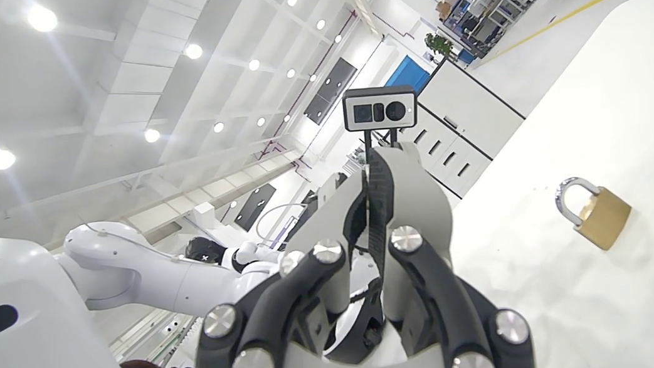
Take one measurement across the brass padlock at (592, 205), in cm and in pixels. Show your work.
Real span ≈ 4.2 cm
Edges: (575, 229), (605, 188)
Span in the image = √((605 − 575)² + (229 − 188)²) = 51 px
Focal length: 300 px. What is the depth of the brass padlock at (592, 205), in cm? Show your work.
Depth = focal length × real span / span in the image = 300 × 4.2 / 51 = 24.7 cm
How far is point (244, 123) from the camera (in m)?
6.329
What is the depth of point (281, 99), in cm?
689.8
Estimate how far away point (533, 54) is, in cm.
355.5
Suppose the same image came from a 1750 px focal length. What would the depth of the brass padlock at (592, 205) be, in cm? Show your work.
Depth = focal length × real span / span in the image = 1750 × 4.2 / 51 = 144.1 cm
